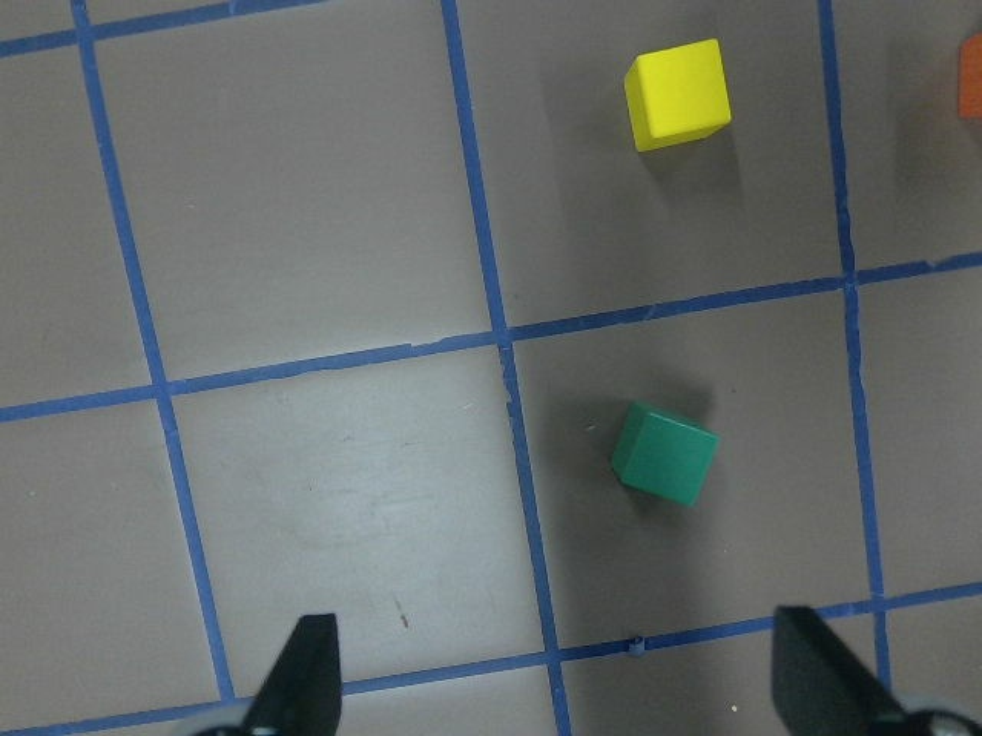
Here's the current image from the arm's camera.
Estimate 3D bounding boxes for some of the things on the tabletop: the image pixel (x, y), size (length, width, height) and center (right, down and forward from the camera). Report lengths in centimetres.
yellow cube: [675, 95]; [5.4, 5.4, 5.0]; [11.3, -16.6, 44.6] cm

